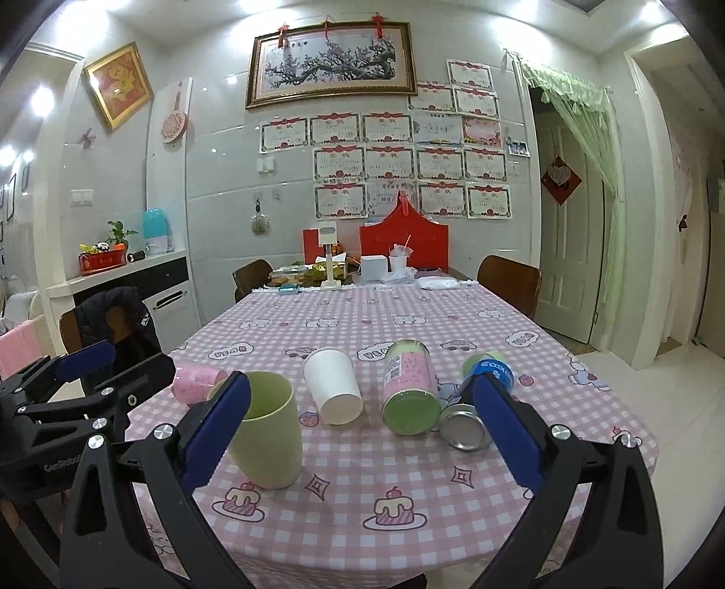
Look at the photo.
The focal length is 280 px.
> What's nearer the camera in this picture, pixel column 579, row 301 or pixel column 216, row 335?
pixel column 216, row 335
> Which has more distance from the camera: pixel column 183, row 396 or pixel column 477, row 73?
pixel column 477, row 73
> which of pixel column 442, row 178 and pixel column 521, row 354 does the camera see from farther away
pixel column 442, row 178
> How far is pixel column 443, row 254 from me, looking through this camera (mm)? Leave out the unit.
1256
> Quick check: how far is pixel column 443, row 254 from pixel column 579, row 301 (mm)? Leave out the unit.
1548
